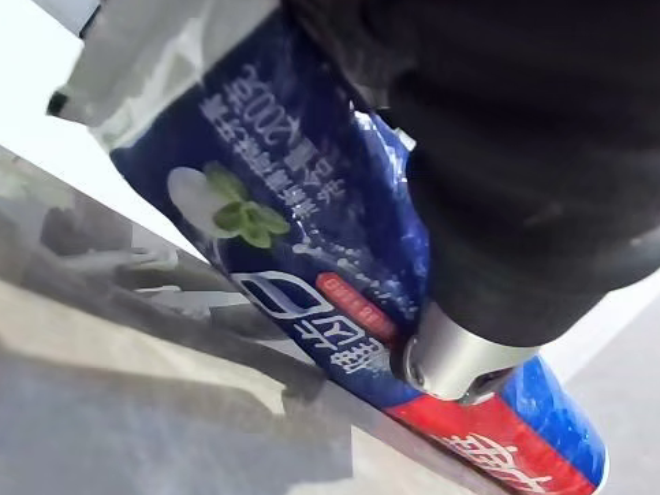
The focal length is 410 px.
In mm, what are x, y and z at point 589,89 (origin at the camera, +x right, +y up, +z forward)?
(30, 19, 46)

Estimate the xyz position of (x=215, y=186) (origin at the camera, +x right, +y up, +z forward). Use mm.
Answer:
(-25, 13, 95)

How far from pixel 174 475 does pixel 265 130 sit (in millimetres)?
72

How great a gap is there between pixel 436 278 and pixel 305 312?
45 mm

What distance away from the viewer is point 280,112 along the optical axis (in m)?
0.082

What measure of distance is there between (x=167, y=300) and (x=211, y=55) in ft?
0.221

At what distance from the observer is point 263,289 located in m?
0.112

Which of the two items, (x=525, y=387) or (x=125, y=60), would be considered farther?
(x=525, y=387)

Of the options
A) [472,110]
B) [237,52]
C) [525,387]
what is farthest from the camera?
[525,387]

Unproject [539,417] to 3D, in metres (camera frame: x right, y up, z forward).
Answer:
(0.082, -0.067, 0.150)

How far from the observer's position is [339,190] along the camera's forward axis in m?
0.091

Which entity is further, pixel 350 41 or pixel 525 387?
pixel 525 387

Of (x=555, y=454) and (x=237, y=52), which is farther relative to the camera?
(x=555, y=454)

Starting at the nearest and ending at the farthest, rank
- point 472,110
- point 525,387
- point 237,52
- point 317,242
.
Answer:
point 472,110, point 237,52, point 317,242, point 525,387

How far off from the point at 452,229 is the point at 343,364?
7.5cm

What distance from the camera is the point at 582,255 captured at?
0.203 feet

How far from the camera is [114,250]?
4.79 inches

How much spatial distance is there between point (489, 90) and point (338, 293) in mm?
66

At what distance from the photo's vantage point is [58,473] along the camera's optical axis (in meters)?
0.080

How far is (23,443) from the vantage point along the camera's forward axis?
0.086 meters

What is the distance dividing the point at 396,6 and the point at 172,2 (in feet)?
0.125

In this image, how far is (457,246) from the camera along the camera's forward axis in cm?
6.9

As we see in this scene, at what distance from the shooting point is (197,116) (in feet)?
0.279
